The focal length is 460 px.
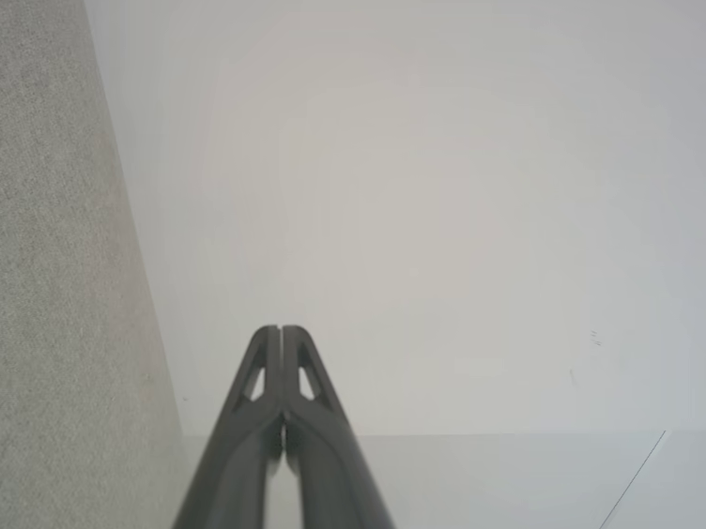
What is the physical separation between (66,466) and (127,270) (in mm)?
141

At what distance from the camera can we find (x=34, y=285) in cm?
19.9

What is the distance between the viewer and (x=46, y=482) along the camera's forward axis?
0.20 meters

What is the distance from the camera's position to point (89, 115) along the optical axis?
26.7 cm

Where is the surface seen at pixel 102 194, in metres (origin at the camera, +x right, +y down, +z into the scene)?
(-0.162, -0.046, 0.278)

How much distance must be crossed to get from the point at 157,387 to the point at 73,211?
198mm

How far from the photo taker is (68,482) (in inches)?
8.80

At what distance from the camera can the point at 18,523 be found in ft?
0.60

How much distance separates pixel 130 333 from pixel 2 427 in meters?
0.14

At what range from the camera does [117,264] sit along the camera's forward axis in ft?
0.97

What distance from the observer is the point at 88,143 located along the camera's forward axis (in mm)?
264

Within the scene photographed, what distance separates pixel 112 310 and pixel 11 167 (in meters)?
0.12

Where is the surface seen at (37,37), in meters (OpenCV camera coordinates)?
(-0.162, -0.118, 0.212)

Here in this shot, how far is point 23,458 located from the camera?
0.617 feet

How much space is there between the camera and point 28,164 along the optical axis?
19.9 centimetres

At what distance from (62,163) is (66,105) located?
0.04m

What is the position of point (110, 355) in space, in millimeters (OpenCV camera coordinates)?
(-157, 59, 278)
